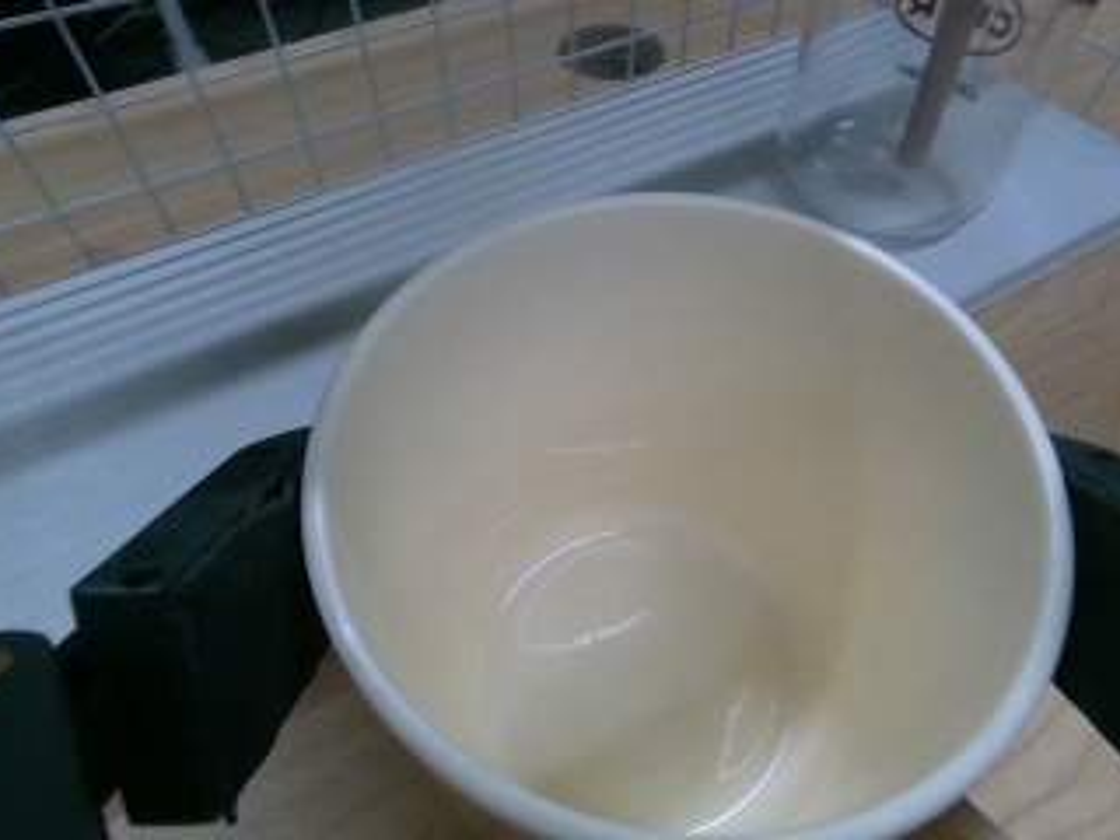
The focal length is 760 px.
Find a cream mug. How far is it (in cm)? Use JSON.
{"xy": [687, 537], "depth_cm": 14.6}
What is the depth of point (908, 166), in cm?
21.5
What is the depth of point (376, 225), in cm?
24.9
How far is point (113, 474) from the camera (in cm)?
19.3
